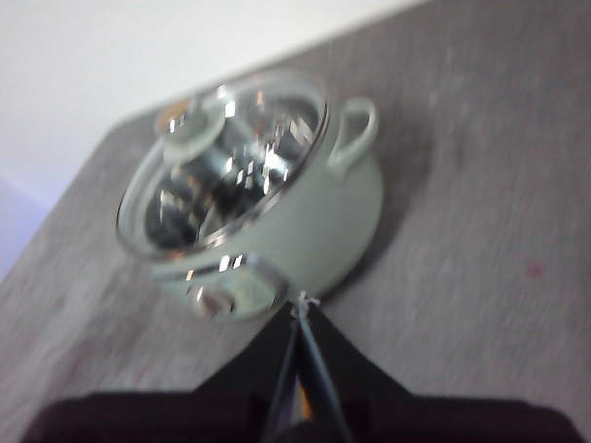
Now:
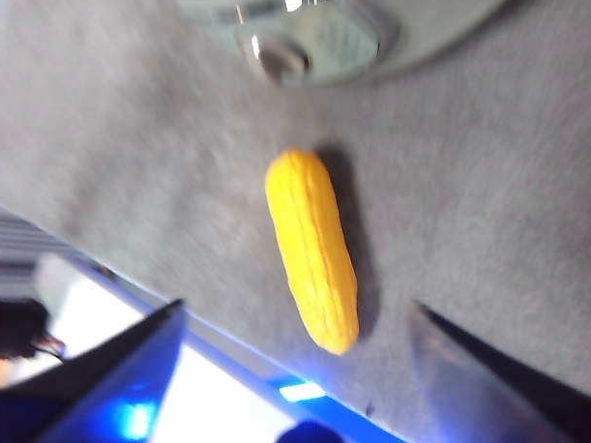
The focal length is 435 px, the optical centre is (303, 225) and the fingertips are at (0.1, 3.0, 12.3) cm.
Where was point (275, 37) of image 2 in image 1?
[212, 287]
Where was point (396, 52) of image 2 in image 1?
[288, 298]
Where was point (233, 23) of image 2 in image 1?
[186, 280]
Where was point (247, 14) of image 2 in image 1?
[195, 273]
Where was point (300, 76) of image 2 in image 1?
[227, 313]
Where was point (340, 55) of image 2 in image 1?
[253, 300]
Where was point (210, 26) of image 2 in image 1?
[171, 282]
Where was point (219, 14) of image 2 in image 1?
[178, 275]
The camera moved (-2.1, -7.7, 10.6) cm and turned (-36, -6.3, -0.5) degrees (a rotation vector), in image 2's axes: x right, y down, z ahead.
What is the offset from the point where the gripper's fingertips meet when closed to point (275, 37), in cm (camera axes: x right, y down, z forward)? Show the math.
Same point in image 1: (212, 287)
Lens distortion: small
Corrected for the turn = (212, 287) rotated by (36, 6.3, 0.5) degrees = (256, -5)
Shift in y = -5 - 37 = -42 px
Pixels from centre = -5 - 225 = -230 px
Depth = (focal length · move down - pixels from centre · move ahead) / shift = (435 · (-7.7) - (-230) · 10.6) / (-42) = (-3349.5 - (-2438)) / (-42) = -911.5 / (-42) = 21.7 cm
Right of the camera = (x - centre x) · depth / focal length = (275 - 303) · 21.7 / 435 = -1.4 cm
Down from the camera = (y - centre y) · depth / focal length = (37 - 225) · 21.7 / 435 = -9.4 cm
From the fingertips = (right, down, depth) - fingertips = (-1.4, -9.4, 21.7) - (0.1, 3.0, 12.3) = (-1.5, -12.4, 9.4) cm
Between the fingers? no
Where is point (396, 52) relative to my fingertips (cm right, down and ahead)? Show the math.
Same point in image 1: (288, 298)
Lens distortion: small
Corrected for the turn = (288, 298) rotated by (36, 6.3, 0.5) degrees = (339, 8)
Shift in x = 339 - 396 = -57 px
Pixels from centre = 339 - 303 = 36 px
Depth = (focal length · move right - pixels from centre · move ahead) / shift = (435 · (-2.1) - 36 · 10.6) / (-57) = (-913.5 - 381.6) / (-57) = -1295.1 / (-57) = 22.7 cm
Right of the camera = (x - centre x) · depth / focal length = (396 - 303) · 22.7 / 435 = 4.9 cm
Down from the camera = (y - centre y) · depth / focal length = (52 - 225) · 22.7 / 435 = -9.0 cm
From the fingertips = (right, down, depth) - fingertips = (4.9, -9.0, 22.7) - (0.1, 3.0, 12.3) = (4.8, -12.0, 10.4) cm
Between the fingers? no
